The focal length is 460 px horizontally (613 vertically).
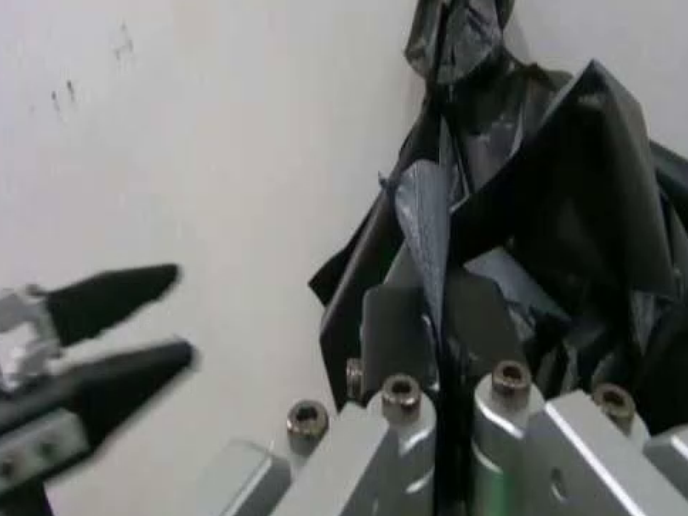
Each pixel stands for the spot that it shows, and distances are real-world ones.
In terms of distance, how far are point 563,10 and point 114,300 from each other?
0.283m

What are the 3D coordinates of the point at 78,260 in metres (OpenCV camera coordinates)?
(-0.297, 0.003, 0.538)

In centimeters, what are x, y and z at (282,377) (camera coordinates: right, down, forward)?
(-5.7, 8.3, 43.5)

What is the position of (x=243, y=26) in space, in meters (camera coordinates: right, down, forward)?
(-0.079, -0.139, 0.376)

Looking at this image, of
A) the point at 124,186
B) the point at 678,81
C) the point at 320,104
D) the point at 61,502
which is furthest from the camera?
the point at 61,502

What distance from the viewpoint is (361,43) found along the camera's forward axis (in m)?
0.333

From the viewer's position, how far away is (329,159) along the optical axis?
1.194ft

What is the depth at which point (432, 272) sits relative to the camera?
0.377 ft

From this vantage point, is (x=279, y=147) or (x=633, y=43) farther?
(x=279, y=147)

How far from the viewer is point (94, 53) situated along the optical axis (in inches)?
18.06

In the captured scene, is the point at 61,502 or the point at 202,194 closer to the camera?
the point at 202,194

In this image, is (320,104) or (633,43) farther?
(320,104)

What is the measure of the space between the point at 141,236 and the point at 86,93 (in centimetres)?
11.9

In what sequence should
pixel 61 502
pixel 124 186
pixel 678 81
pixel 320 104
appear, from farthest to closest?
1. pixel 61 502
2. pixel 124 186
3. pixel 320 104
4. pixel 678 81

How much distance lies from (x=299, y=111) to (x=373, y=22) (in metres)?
0.079

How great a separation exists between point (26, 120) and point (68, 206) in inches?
3.37

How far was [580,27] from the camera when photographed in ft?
0.877

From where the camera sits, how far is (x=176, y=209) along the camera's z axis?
1.476 ft

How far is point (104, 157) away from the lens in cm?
48.2

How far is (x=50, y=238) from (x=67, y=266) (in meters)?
0.032

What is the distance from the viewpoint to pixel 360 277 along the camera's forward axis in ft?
1.050

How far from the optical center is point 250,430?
18.51 inches
